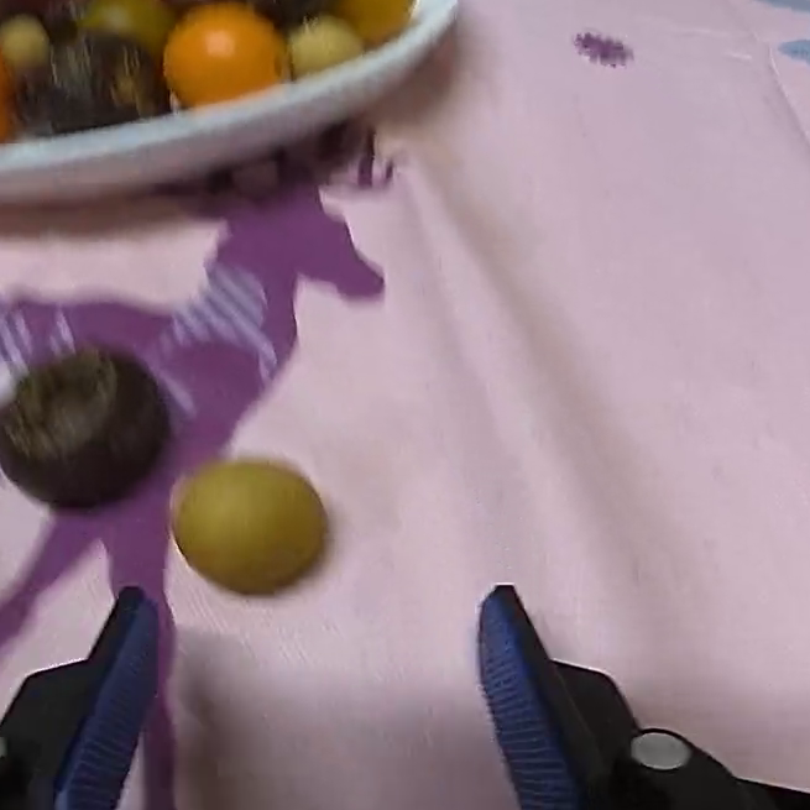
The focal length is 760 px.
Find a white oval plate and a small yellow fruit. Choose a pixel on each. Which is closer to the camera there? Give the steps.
White oval plate: at (176, 147), depth: about 19.0 cm
Small yellow fruit: at (251, 521), depth: about 13.4 cm
Depths: 13.4 < 19.0
Closer: small yellow fruit
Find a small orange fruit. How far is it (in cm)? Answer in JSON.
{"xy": [224, 52], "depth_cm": 20.8}
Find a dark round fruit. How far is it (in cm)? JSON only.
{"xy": [85, 426], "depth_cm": 14.8}
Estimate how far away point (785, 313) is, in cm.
17.8
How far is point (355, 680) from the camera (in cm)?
13.3
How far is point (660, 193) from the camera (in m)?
0.211
